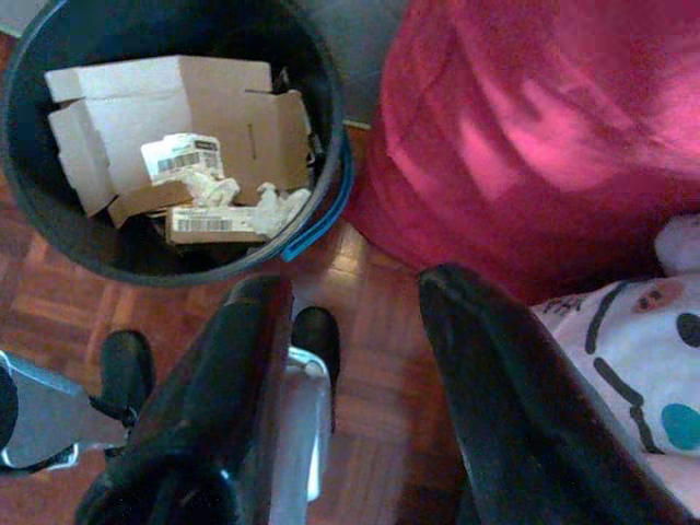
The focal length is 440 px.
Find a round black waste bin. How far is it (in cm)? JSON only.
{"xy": [73, 32], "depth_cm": 39.9}
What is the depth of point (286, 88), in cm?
45.1
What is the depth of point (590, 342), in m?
0.30
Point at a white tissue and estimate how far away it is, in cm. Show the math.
Pixel: (676, 243)
Edges: (677, 217), (677, 273)
Apparent size = 273 - 217 = 56 px
Physical size ≈ 3.7 cm
Depth = focal length * physical size / apparent size = 440 * 3.7 / 56 = 29.1 cm
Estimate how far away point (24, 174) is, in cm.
36.8
